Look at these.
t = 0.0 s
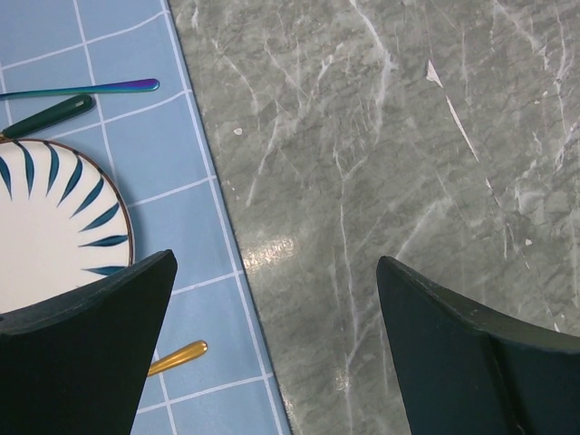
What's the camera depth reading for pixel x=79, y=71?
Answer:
0.324 m.
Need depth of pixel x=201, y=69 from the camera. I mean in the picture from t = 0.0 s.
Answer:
0.320 m.
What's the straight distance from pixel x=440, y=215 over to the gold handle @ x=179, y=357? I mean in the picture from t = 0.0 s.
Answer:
0.241 m.
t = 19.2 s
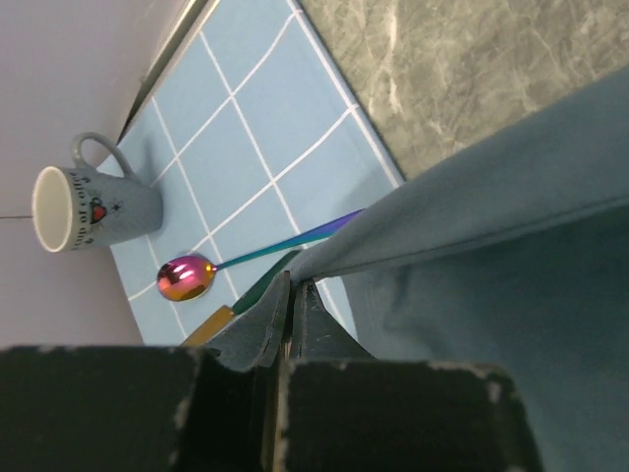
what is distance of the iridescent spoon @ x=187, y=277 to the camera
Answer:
0.323 m.
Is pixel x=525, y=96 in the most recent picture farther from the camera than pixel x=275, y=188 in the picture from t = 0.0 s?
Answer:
No.
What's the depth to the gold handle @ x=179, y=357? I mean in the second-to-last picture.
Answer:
0.282 m.
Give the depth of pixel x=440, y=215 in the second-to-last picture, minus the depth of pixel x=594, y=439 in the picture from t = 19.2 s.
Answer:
0.104 m.
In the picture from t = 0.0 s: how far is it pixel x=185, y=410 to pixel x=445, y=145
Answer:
0.303 m.
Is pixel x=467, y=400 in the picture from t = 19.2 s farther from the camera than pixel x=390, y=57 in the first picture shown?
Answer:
No.
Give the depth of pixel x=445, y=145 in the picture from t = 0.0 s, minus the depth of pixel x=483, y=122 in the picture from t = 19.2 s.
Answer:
0.090 m.
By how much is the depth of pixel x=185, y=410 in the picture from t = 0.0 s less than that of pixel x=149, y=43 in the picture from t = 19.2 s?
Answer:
0.088 m.
